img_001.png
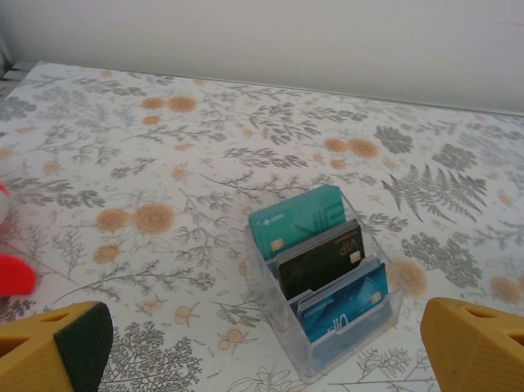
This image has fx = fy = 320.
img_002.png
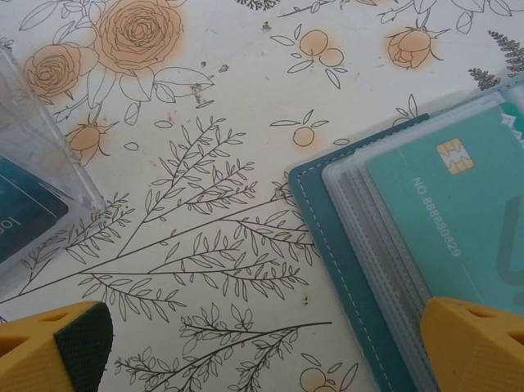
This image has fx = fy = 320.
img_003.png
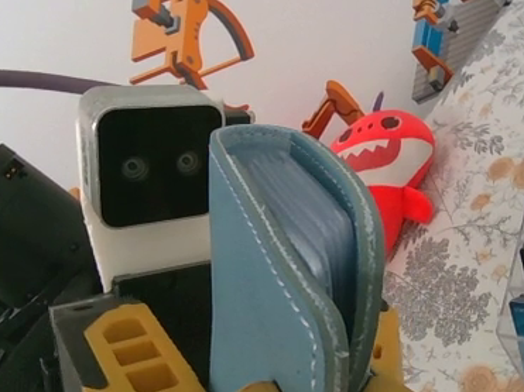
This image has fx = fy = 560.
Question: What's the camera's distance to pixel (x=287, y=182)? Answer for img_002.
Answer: Judging by eye, pixel (x=287, y=182) is 12.3 cm from the camera.

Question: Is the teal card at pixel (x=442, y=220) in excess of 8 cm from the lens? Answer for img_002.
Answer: yep

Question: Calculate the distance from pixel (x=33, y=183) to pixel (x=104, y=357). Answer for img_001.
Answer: Pixel (x=104, y=357) lies at a distance from pixel (x=33, y=183) of about 32.0 cm.

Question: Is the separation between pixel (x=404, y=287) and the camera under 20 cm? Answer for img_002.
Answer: yep

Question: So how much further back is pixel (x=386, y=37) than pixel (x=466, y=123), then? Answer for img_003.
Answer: With pixel (x=466, y=123) set to zero depth, pixel (x=386, y=37) sits at 14.1 cm.

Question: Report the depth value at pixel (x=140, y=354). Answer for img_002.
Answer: The distance from the camera to pixel (x=140, y=354) comes out to 11.5 cm.

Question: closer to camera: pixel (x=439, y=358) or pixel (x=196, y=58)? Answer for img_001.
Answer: Between pixel (x=439, y=358) and pixel (x=196, y=58), the lens is nearest to pixel (x=439, y=358).

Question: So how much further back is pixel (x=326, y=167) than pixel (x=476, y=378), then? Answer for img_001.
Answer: The depth gap between pixel (x=476, y=378) and the farther pixel (x=326, y=167) is 34.3 cm.

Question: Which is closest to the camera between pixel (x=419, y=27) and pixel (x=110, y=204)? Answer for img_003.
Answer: Out of pixel (x=419, y=27) and pixel (x=110, y=204), closest to the camera is pixel (x=110, y=204).

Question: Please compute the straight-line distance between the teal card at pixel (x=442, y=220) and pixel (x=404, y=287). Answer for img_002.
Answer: In the real scene, the teal card at pixel (x=442, y=220) and pixel (x=404, y=287) are separated by 2.5 cm, point to point.

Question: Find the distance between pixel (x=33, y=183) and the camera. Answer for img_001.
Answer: The z-distance from the camera to pixel (x=33, y=183) is 33.8 cm.

